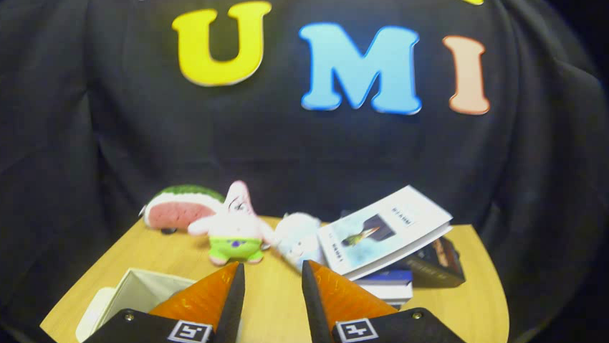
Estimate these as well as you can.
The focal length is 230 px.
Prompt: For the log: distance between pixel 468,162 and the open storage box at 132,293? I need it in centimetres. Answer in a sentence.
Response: Going straight from pixel 468,162 to the open storage box at 132,293 covers 105.7 centimetres.

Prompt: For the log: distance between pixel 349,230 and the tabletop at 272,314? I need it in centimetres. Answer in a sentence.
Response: Going straight from pixel 349,230 to the tabletop at 272,314 covers 27.3 centimetres.

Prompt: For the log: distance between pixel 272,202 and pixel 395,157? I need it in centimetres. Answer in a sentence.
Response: Going straight from pixel 272,202 to pixel 395,157 covers 47.0 centimetres.

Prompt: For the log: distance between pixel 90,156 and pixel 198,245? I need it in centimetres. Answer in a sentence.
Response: Going straight from pixel 90,156 to pixel 198,245 covers 71.9 centimetres.

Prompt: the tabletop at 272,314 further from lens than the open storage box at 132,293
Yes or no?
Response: Yes

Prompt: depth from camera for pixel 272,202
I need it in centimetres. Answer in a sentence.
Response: The camera's distance to pixel 272,202 comes out to 85.2 centimetres.

